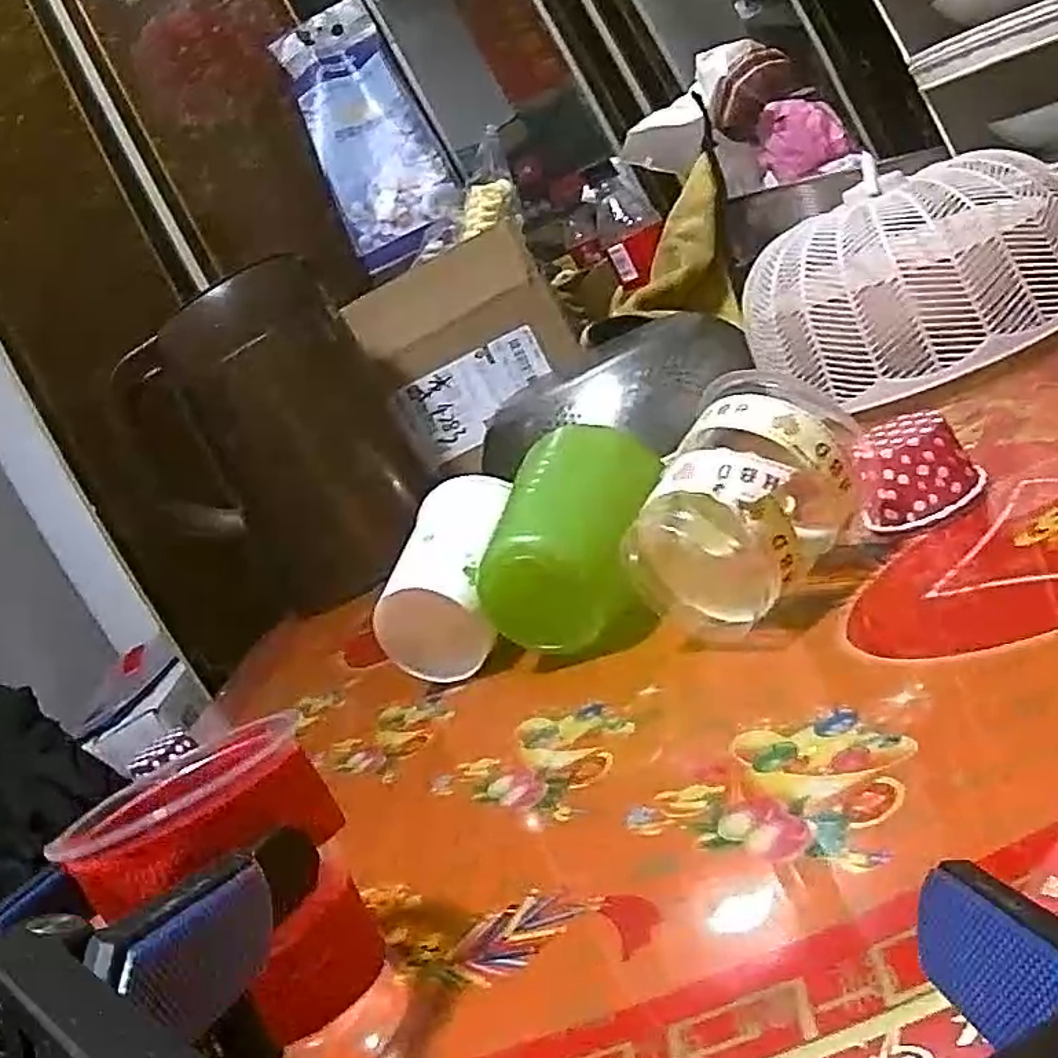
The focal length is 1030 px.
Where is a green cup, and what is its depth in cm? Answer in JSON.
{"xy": [552, 584], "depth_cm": 38.3}
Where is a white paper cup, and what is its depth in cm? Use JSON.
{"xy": [429, 621], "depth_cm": 42.7}
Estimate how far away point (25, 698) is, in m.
1.15
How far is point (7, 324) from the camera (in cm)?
122.5
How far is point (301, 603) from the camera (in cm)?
75.1
